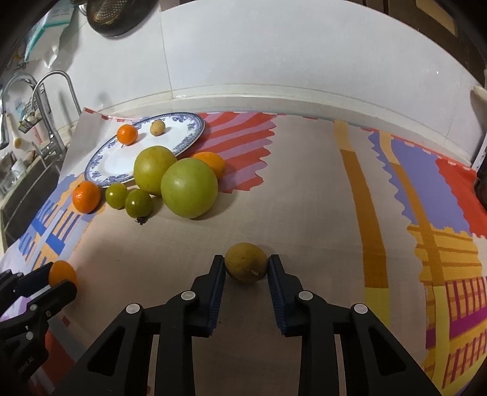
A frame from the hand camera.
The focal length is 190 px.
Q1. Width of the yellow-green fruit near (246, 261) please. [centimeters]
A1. 2.6 centimeters

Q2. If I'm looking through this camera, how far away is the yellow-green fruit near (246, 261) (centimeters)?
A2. 10.6 centimeters

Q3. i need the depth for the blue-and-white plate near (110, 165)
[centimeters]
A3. 23.7 centimeters

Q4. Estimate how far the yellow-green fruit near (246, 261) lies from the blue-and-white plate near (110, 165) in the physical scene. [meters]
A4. 0.273 meters

